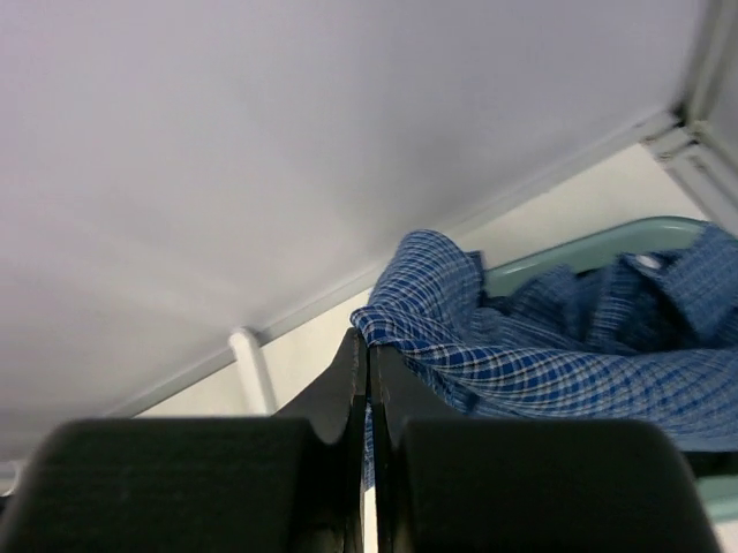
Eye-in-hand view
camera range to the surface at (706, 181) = 510 mm
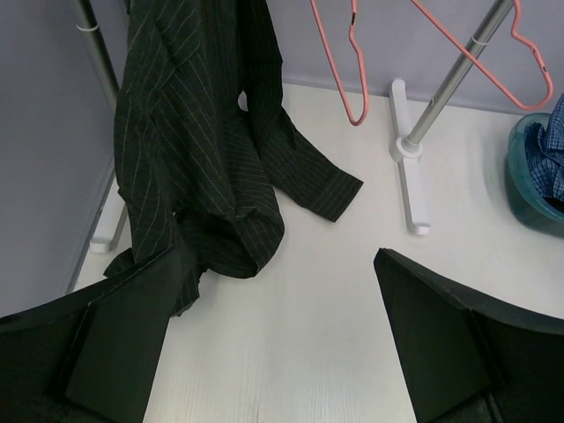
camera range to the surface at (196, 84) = 330 mm
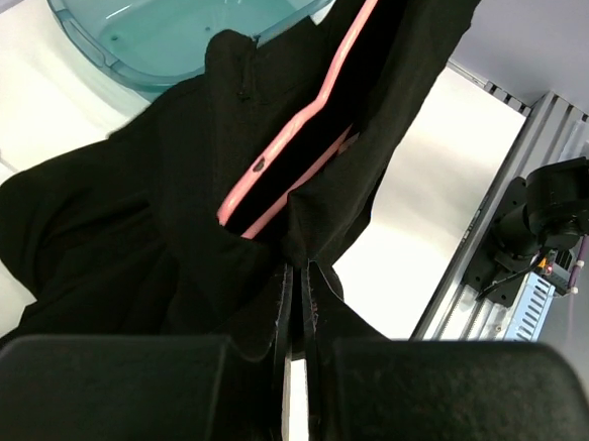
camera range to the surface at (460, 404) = 31 mm
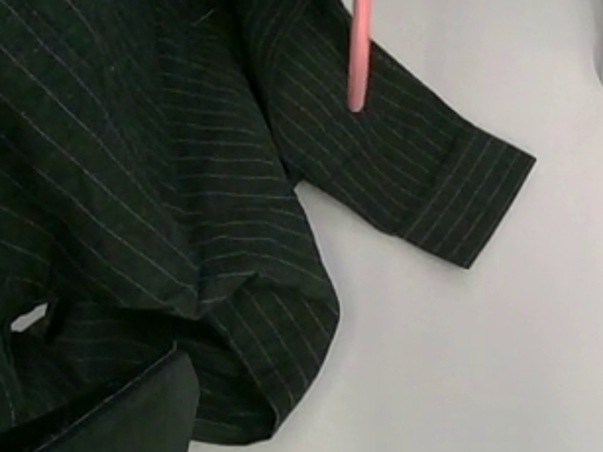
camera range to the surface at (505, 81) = 588 mm
